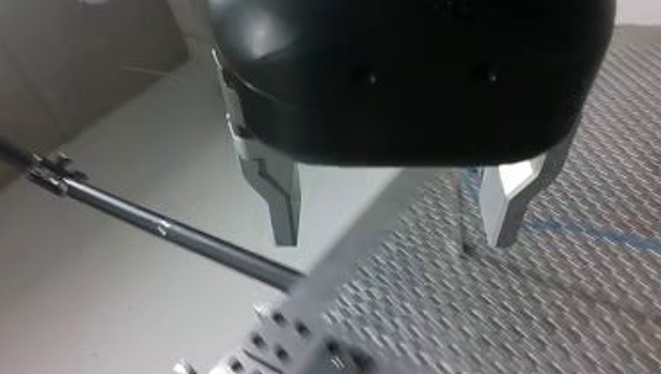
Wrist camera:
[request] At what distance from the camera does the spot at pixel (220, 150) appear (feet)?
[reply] Around 7.1 ft
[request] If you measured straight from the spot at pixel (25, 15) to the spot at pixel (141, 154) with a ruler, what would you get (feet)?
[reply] Around 2.4 ft
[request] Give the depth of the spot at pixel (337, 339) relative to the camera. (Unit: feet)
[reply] Around 1.6 ft
